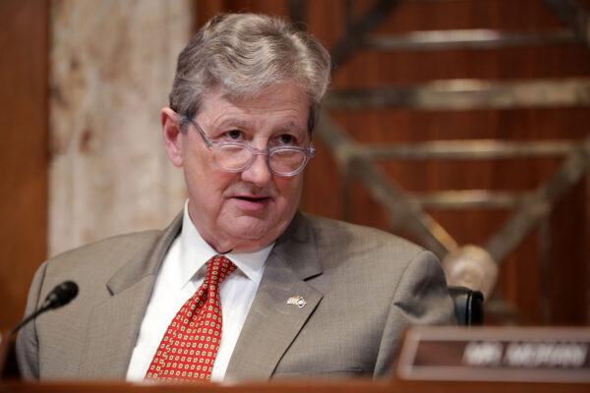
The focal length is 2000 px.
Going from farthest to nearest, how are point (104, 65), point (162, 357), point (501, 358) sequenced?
1. point (104, 65)
2. point (162, 357)
3. point (501, 358)

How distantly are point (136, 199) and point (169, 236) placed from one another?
2.67m

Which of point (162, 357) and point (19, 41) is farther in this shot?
point (19, 41)

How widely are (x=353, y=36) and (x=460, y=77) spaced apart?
50 cm

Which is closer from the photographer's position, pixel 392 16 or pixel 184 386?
pixel 184 386

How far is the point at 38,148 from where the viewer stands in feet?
26.0

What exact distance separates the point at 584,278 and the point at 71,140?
221 centimetres

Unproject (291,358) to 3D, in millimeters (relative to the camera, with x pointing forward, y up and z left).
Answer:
(4336, -351, 7)

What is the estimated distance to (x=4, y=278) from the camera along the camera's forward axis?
788 centimetres

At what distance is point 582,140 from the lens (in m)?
8.30

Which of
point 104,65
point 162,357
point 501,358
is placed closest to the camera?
point 501,358

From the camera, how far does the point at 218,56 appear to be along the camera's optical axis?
15.0 feet

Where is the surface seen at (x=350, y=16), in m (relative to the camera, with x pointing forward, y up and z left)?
(8.62, 0.78, -0.24)

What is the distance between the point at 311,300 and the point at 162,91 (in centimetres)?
327

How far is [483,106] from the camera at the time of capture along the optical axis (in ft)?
27.6

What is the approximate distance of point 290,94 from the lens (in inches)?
181

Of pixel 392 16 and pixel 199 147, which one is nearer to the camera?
pixel 199 147

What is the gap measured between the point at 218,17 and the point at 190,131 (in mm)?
300

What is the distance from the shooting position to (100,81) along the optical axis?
7801 millimetres

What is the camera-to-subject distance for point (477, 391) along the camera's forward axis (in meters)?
2.78

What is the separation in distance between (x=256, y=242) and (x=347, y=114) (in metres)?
3.88

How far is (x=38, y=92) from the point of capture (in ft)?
25.9

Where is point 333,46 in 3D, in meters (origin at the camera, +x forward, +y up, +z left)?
(8.58, 0.64, -0.17)
